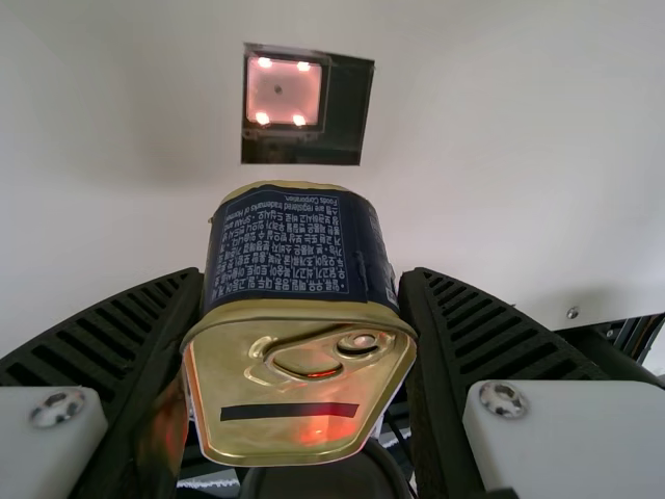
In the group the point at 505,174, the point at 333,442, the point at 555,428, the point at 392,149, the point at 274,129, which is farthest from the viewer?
the point at 505,174

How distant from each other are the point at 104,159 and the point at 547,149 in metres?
0.281

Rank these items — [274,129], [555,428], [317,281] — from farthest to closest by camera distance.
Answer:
[274,129] > [317,281] > [555,428]

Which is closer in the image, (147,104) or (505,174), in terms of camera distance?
(147,104)

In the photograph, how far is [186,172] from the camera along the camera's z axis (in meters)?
0.213

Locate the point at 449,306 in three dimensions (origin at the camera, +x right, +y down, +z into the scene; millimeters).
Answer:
(29, 16, 100)

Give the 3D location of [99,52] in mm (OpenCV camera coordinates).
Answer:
(-103, -84, 177)

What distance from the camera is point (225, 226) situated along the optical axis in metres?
0.108

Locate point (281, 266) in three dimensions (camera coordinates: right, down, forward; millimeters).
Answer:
(-12, 6, 95)

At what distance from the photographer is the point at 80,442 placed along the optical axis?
2.36 inches

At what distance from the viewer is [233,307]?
8.8 cm

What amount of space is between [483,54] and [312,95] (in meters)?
0.107

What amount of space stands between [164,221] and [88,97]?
0.070 metres

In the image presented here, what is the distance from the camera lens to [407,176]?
25.9cm

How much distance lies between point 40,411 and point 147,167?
0.165 m

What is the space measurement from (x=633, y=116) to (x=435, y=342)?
12.31 inches

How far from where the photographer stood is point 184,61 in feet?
0.621

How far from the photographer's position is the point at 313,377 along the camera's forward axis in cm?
10.2

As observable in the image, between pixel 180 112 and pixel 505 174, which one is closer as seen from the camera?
pixel 180 112

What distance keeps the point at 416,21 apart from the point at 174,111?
5.32 inches

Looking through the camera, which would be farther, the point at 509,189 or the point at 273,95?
the point at 509,189

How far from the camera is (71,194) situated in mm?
200

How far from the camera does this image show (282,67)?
20.4 centimetres
